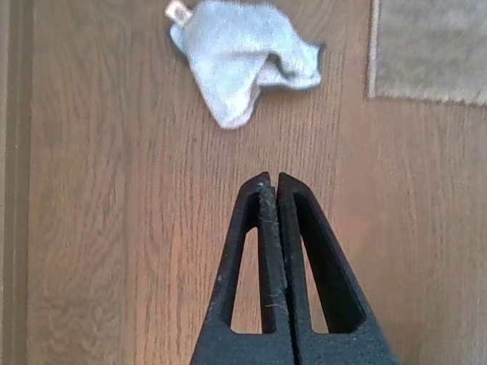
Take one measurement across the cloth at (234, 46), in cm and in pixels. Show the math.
Physical span ≈ 12.0 cm
Opposite edges: (190, 71), (288, 18)
Span in the image = sqrt((288 - 190)^2 + (71 - 18)^2) = 111 px
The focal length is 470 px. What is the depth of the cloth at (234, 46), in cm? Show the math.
Distance from the camera = focal length * physical span / span in the image = 470 * 12.0 / 111 = 50.8 cm
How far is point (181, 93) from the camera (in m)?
0.560
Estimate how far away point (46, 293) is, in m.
0.582
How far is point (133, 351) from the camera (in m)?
0.593
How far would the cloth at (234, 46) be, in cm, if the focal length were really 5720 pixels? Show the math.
Distance from the camera = focal length * physical span / span in the image = 5720 * 12.0 / 111 = 618.4 cm
